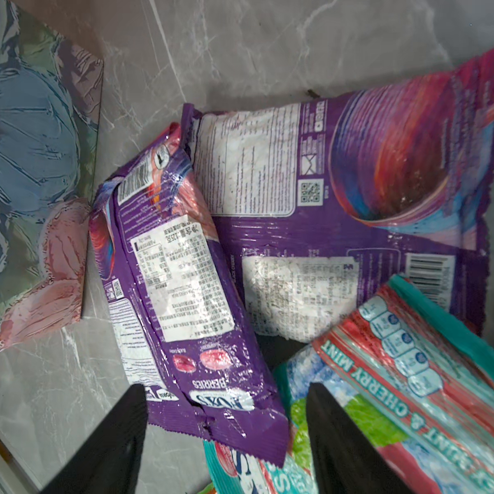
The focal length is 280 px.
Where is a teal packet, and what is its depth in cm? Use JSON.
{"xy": [417, 385], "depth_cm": 11.7}
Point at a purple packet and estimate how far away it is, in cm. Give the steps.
Pixel: (177, 278)
Endpoints: (121, 167), (224, 443)
Size in the image = sqrt((224 - 121)^2 + (443 - 167)^2) = 295 px
Real size ≈ 17.0 cm
Distance from the camera = focal length * real size / size in the image = 280 * 17.0 / 295 = 16.1 cm
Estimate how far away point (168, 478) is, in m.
0.216
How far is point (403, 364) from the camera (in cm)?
12.0
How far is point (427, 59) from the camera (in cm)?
13.7
